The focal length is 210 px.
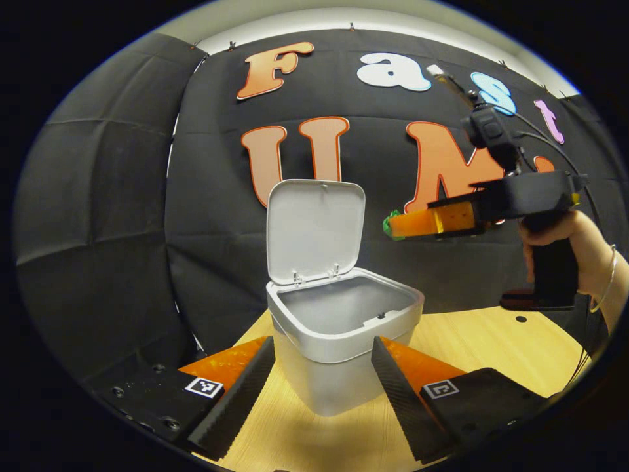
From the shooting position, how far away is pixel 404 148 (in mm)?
495

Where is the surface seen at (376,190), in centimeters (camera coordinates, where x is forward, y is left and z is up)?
(54.1, -16.6, 14.1)

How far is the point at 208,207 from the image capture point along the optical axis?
0.618 m

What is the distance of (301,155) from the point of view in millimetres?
549

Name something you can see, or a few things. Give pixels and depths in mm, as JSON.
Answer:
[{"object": "garbage bin", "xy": [344, 347], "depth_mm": 212}, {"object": "wooden bench", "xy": [480, 341], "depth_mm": 433}]

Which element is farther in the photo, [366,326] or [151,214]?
[151,214]

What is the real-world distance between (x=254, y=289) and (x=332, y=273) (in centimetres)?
39.7

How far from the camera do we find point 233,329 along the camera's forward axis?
2.444ft

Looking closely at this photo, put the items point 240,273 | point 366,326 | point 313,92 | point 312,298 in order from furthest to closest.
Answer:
point 240,273, point 313,92, point 312,298, point 366,326

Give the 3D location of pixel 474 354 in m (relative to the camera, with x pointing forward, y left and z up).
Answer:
(0.387, -0.467, -0.395)

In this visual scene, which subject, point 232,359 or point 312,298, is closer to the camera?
point 232,359

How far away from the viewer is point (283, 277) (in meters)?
0.382

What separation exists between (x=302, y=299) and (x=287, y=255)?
113mm

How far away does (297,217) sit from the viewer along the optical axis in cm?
36.3

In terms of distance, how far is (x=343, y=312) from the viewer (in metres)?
0.479

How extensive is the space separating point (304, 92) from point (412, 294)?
676 millimetres

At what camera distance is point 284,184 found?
0.329m

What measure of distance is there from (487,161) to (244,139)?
29.57 inches
